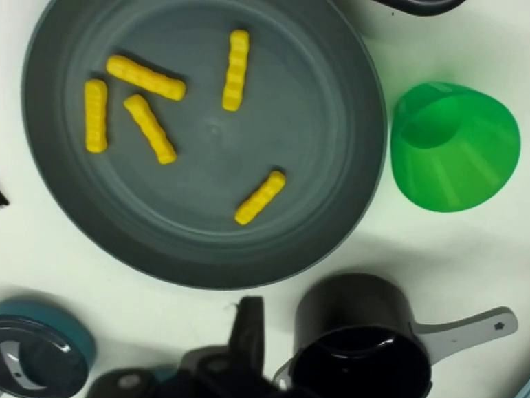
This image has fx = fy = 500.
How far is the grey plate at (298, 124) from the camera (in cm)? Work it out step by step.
Real size ≈ 25.5 cm
Edge pixels: (29, 144), (385, 144)
Size in the image = 385 − 29 = 356 px
Distance from the camera = focal length × real size ÷ size in the image = 500 × 25.5 ÷ 356 = 35.8 cm
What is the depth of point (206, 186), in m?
0.40
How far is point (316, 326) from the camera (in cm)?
39.6
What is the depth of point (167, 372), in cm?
50.9
